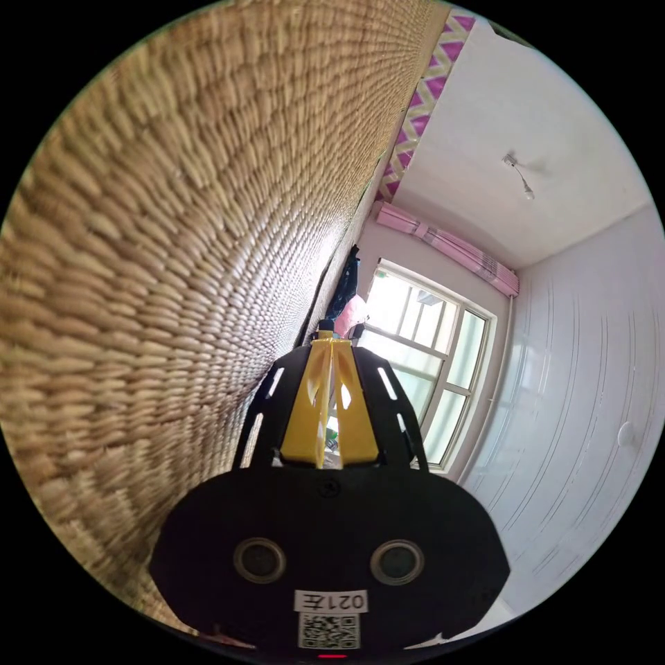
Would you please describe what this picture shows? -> A fisheye view shows a black and yellow gripper beside a large woven straw-like surface, in a room with pale walls, a bright window and a pink rolled item above it.
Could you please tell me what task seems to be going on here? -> The gripper seems to be held close to a woven surface, but no clear task can be made out.
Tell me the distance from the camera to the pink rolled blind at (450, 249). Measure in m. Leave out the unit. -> 1.93
